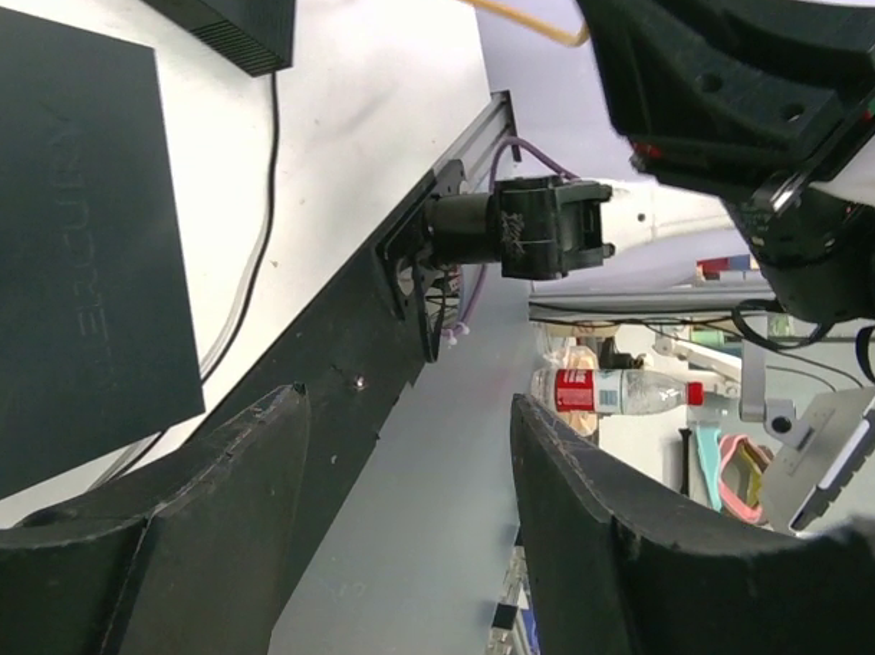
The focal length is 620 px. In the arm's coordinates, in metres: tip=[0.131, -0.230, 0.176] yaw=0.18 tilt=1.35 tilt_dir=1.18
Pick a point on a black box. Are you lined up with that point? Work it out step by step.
Black box: pixel (6, 101)
Going straight down, the gripper lands at: (20, 391)
Offset right in the image ≈ -0.011 m
Offset up in the image ≈ 0.095 m
Image right, in the arm's axes = (cos(yaw), sin(yaw)) = (cos(0.18), sin(0.18)) = (0.984, 0.179)
Image up, in the arm's axes = (-sin(yaw), cos(yaw)) = (-0.179, 0.984)
Move = offset right × image right + offset up × image up = -0.011 × (0.984, 0.179) + 0.095 × (-0.179, 0.984) = (-0.028, 0.092) m
Target = tip + move = (0.131, -0.230) + (-0.028, 0.092) = (0.103, -0.138) m
Length of the move = √((-0.028)² + 0.092²) = 0.096 m
Lined up (within 0.02 m)? 0.096 ≥ 0.02, so no
